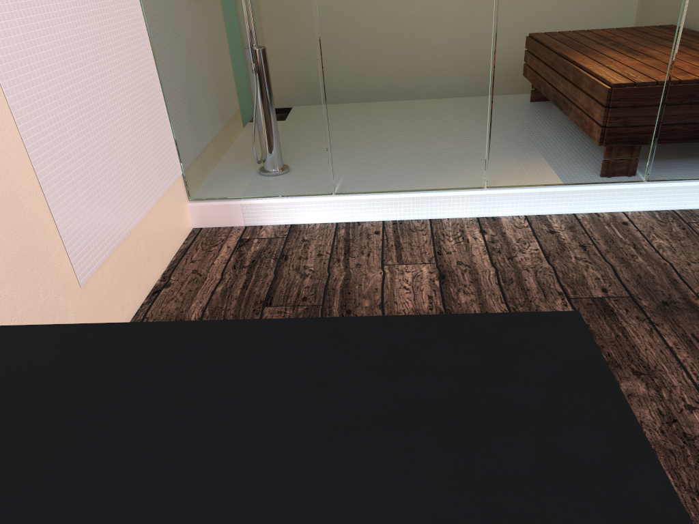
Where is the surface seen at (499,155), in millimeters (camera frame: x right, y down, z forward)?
(646, -562, 2607)

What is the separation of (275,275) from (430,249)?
0.64 metres

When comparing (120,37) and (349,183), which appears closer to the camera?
(120,37)

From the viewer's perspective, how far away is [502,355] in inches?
20.7

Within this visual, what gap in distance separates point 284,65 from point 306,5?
0.24 m

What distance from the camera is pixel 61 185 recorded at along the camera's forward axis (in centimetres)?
172

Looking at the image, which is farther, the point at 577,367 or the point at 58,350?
the point at 58,350

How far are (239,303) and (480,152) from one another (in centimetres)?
123

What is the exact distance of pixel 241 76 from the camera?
248 cm

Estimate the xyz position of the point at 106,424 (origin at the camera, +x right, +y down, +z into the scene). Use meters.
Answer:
(-0.19, 0.11, 0.48)

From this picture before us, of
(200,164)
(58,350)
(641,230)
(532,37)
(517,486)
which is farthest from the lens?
(200,164)

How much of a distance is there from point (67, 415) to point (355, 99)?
2215mm

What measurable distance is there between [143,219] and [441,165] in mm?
1263

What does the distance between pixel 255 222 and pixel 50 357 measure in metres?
2.28

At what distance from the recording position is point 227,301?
222 cm

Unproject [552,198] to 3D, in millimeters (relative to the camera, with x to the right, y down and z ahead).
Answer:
(899, -387, 2677)

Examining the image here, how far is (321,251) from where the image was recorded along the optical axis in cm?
253

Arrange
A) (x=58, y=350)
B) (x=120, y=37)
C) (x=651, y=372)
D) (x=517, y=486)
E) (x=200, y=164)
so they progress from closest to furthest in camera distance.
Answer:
(x=517, y=486) → (x=58, y=350) → (x=651, y=372) → (x=120, y=37) → (x=200, y=164)

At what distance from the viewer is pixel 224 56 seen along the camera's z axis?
2446 mm

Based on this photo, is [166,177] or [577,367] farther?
[166,177]

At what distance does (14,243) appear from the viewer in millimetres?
1505

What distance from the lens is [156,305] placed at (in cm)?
222

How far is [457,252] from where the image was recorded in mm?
2447
